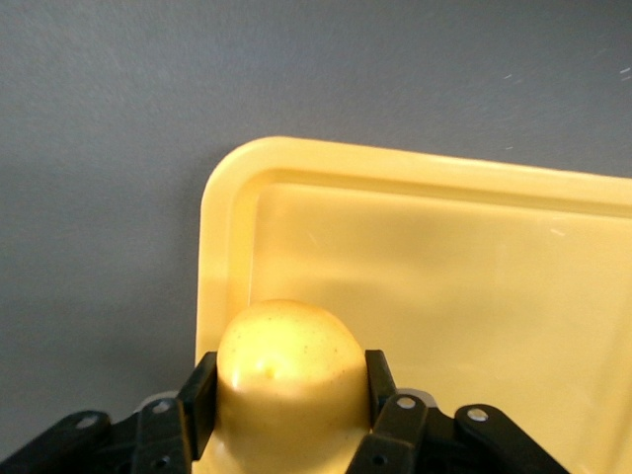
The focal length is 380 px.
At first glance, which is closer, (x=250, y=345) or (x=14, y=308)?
(x=250, y=345)

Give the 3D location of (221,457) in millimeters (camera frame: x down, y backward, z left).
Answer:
(76, -133, 34)

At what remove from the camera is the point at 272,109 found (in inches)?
7.90

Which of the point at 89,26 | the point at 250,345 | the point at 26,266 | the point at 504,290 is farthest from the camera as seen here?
the point at 504,290

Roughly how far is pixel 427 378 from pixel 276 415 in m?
0.157

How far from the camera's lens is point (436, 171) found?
194mm

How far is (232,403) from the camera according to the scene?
13.0cm

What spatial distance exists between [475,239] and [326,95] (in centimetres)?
12.2

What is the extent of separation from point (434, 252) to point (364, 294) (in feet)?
0.161

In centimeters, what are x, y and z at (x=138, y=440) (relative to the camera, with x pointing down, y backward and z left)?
(5.0, -9.5, 4.5)

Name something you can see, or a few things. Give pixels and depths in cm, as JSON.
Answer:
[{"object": "yellow potato", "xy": [285, 336], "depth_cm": 13.3}, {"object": "tray", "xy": [232, 197], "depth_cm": 18.4}]

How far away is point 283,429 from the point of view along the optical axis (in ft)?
0.413

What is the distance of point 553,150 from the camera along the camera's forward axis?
0.738ft

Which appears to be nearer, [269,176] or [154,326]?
[269,176]

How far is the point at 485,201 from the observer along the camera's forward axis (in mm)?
222

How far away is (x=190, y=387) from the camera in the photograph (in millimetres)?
128

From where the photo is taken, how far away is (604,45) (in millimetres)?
213

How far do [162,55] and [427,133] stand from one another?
14.4 centimetres
